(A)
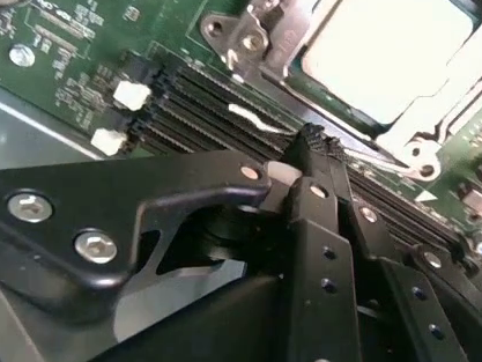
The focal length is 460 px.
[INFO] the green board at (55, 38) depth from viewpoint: 16.3 centimetres.
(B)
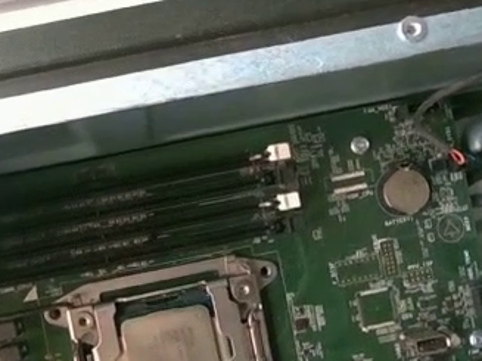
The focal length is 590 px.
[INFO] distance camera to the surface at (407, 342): 26.6 centimetres.
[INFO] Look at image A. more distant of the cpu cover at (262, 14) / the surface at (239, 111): The surface at (239, 111).
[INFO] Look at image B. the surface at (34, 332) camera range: 24.3 centimetres.
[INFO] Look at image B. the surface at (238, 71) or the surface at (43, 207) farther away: The surface at (43, 207).
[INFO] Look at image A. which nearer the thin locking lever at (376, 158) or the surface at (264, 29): The surface at (264, 29).
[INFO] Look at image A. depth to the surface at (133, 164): 9.5 centimetres.
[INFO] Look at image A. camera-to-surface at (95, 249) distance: 7.2 centimetres.
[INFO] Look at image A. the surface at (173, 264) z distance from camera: 10.4 centimetres.
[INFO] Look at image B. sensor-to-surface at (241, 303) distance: 25.4 centimetres.
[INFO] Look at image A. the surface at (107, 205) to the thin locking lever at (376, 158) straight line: 11.6 centimetres.
